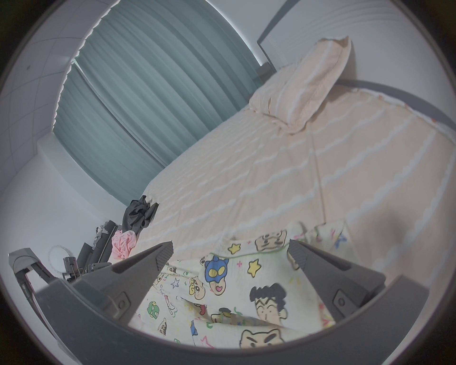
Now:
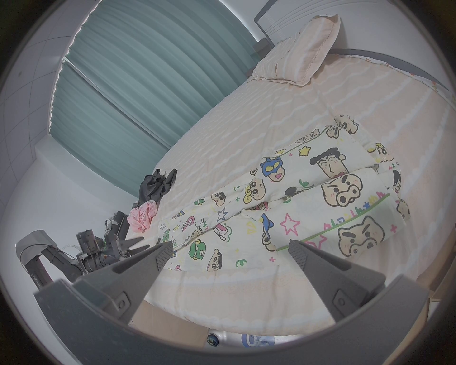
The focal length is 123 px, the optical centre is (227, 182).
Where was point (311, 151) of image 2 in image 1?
[259, 274]
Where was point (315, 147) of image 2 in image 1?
[265, 270]
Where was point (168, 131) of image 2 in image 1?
[165, 149]
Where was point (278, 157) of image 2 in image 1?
[227, 260]
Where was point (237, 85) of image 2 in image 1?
[235, 111]
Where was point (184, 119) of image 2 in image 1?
[181, 140]
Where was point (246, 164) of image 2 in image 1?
[206, 238]
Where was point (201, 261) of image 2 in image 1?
[155, 321]
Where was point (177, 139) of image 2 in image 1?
[173, 158]
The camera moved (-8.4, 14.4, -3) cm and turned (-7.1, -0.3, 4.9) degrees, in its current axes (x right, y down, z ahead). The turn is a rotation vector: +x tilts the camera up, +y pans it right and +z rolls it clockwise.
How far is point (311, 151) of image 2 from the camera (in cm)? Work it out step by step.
In image 1: (259, 274)
Lens distortion: too large to triangulate
Depth ≈ 17.0 cm
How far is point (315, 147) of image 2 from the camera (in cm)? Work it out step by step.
In image 1: (265, 270)
Lens distortion: too large to triangulate
Depth ≈ 16.8 cm
